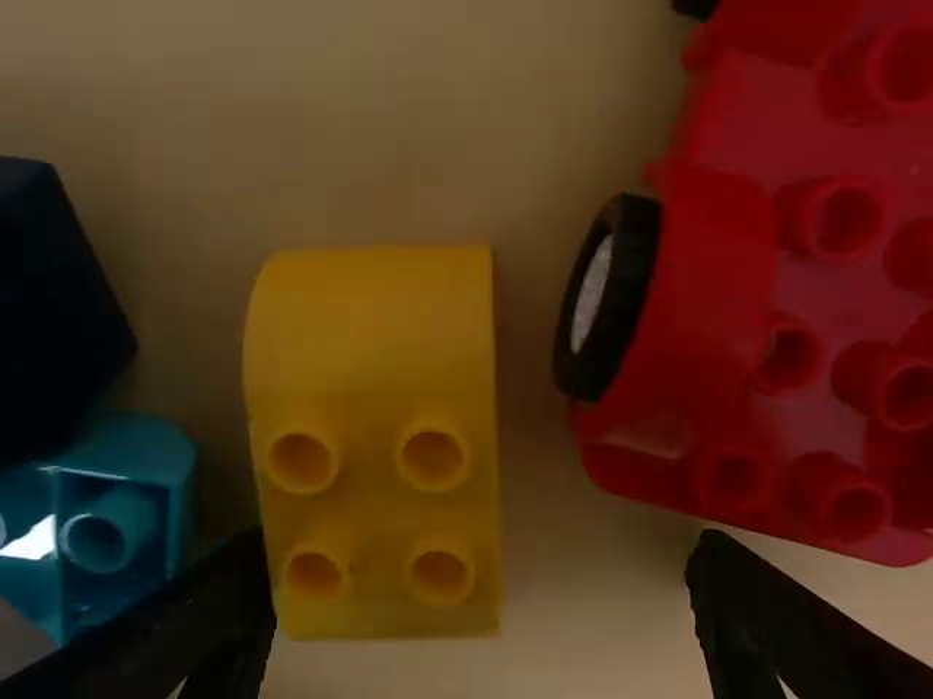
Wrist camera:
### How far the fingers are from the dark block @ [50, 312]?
About 0.072 meters straight-line.

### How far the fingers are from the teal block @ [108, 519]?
About 0.055 meters straight-line.

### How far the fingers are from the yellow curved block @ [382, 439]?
About 0.036 meters straight-line.

